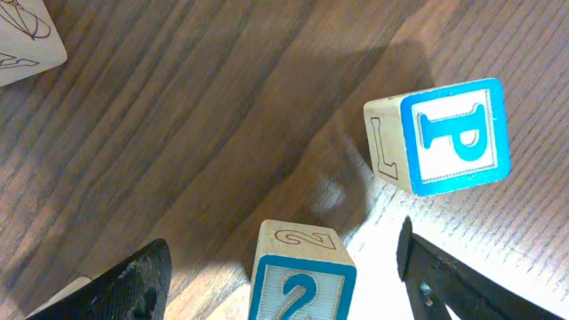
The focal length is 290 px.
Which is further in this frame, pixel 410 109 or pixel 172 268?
pixel 172 268

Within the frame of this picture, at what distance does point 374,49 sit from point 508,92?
5.6cm

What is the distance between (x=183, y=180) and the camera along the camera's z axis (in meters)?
0.109

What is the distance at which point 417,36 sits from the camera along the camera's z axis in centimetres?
10.6

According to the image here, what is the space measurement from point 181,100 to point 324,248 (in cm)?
7.2

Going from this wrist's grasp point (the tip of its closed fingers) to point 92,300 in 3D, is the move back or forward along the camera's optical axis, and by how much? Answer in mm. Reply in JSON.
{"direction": "back", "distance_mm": 37}

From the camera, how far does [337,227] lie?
0.374 ft

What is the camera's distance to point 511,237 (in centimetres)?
11.8

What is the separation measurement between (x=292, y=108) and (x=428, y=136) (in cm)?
4.8

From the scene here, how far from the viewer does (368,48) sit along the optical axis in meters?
0.106

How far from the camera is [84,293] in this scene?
6.0cm

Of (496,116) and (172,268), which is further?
(172,268)

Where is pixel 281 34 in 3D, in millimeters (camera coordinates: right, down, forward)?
(0, -45, 104)

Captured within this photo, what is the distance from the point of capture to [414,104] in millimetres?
78

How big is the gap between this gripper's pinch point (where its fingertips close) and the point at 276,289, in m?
0.012

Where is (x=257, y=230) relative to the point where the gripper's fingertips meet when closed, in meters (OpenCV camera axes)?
(-0.009, -0.007, 0.017)

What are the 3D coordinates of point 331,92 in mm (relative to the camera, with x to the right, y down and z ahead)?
(18, -25, 108)

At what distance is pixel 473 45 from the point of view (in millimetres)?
108

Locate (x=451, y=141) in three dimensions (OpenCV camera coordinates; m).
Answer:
(0.047, -0.005, 0.080)

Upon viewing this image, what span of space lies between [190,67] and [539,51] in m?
0.132

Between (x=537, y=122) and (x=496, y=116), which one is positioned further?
(x=537, y=122)

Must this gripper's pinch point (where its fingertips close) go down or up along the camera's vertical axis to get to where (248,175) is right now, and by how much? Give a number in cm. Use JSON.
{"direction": "up", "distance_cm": 2.8}

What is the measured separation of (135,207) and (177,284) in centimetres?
3.4

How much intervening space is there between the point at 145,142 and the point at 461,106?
104 millimetres

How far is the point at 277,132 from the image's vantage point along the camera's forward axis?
0.355 feet
